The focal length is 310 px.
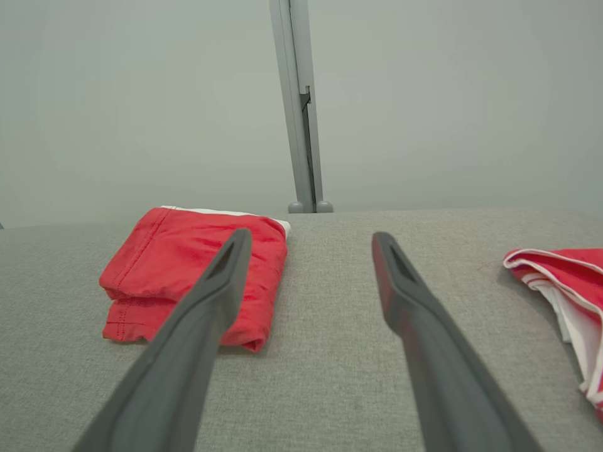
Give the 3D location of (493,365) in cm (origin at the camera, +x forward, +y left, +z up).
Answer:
(20.8, -13.5, -9.8)

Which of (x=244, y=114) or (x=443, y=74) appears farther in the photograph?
(x=244, y=114)

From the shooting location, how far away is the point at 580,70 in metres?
0.514

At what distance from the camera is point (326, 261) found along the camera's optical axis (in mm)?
329

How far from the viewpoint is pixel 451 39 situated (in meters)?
0.526

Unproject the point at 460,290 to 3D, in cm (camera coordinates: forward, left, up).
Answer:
(27.1, -14.4, -5.8)

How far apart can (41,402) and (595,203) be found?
0.946 meters

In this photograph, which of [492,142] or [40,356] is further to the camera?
[492,142]

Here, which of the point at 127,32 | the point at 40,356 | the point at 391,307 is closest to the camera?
the point at 391,307

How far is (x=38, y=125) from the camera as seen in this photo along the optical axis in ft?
2.478

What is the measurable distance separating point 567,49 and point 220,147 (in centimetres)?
69.9

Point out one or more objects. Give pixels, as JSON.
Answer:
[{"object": "garment", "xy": [191, 269]}]

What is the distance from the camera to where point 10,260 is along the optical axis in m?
0.428

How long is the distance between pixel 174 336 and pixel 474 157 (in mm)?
701

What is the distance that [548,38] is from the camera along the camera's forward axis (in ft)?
1.637

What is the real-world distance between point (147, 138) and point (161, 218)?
489mm

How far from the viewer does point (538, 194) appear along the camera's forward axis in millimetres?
639

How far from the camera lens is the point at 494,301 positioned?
0.840 ft
